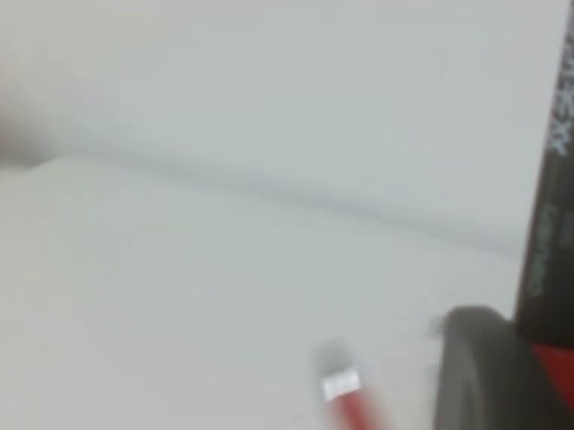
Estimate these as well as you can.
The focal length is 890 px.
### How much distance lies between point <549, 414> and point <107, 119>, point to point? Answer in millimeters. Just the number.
782

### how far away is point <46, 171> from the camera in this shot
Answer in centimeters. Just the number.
95.0

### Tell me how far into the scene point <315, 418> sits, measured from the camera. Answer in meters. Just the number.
0.455

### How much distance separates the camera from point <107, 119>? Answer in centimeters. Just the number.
83.8

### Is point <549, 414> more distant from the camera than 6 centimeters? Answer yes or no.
Yes

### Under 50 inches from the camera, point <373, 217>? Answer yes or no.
Yes

